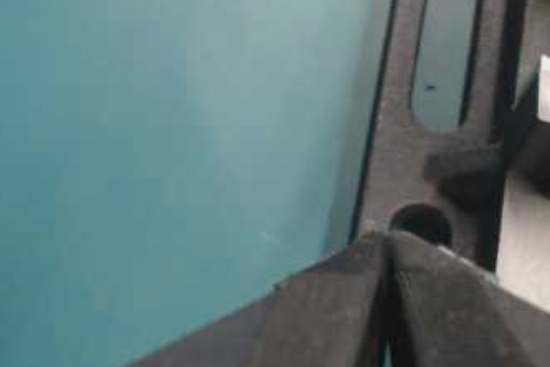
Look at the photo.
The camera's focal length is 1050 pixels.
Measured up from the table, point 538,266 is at 3 centimeters.
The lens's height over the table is 26 centimeters.
